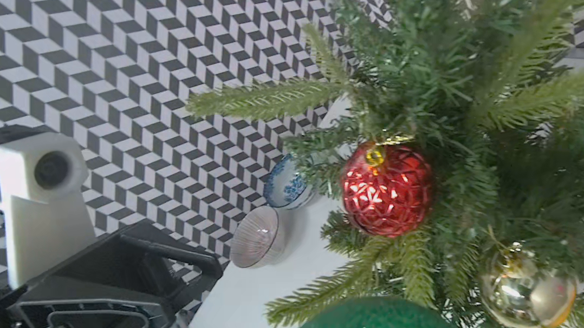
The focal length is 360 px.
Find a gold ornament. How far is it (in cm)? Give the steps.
Pixel: (529, 293)
Endpoints: (507, 326), (539, 269)
Size in the image = sqrt((539 - 507)^2 + (326 - 269)^2) = 65 px
Physical size: about 4.0 cm
Depth = focal length * physical size / size in the image = 360 * 4.0 / 65 = 22.2 cm
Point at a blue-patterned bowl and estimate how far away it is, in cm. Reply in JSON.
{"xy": [285, 190], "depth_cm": 74.2}
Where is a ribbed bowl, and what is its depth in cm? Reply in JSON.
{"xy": [264, 238], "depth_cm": 69.3}
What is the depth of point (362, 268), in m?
0.22
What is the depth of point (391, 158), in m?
0.20
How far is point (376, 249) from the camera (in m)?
0.23
